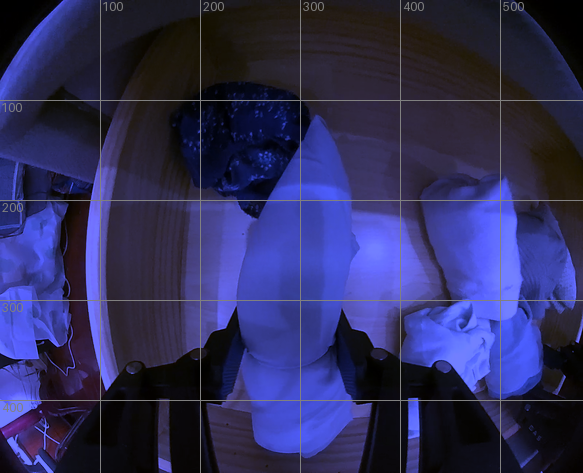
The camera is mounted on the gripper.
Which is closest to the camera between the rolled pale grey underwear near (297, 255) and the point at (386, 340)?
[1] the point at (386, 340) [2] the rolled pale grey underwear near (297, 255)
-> [2] the rolled pale grey underwear near (297, 255)
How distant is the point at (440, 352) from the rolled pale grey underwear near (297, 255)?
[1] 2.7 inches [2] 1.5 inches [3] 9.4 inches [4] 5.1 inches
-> [4] 5.1 inches
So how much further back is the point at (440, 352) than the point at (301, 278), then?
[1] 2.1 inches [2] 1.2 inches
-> [2] 1.2 inches
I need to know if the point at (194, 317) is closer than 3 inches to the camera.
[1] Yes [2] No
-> [2] No
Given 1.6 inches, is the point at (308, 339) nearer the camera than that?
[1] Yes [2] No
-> [2] No
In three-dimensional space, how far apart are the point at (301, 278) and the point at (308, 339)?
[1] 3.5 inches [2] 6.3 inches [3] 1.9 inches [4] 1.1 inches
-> [4] 1.1 inches
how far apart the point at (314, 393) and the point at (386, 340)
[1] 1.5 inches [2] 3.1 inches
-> [2] 3.1 inches
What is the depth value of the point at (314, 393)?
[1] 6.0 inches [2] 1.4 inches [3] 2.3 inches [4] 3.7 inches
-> [4] 3.7 inches
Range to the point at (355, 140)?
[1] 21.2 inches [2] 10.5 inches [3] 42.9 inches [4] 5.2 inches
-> [4] 5.2 inches
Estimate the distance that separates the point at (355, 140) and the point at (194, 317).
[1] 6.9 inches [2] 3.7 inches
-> [1] 6.9 inches
